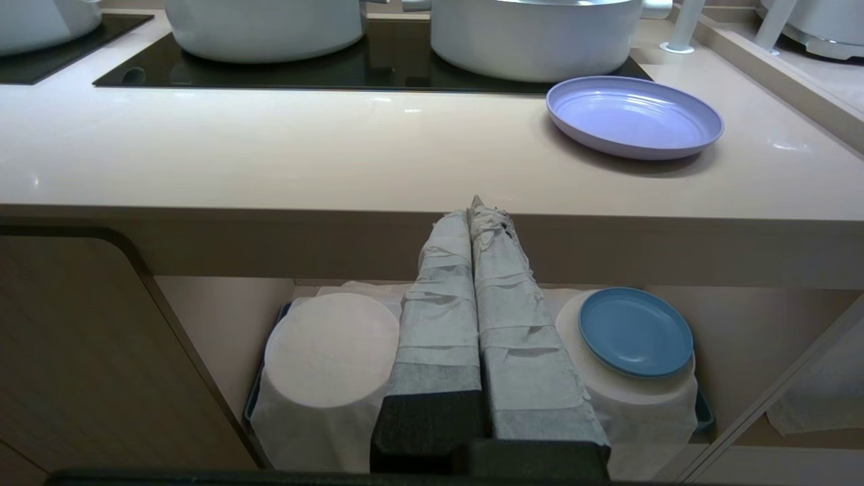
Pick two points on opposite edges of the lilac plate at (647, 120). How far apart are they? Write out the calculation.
Actual span ≈ 19.0 cm
Endpoints: (547, 104), (721, 133)
Span in pixels = √((721 − 547)² + (133 − 104)²) = 176 px
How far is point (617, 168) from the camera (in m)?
0.448
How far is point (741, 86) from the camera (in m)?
0.619
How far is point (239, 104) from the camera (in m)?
0.540
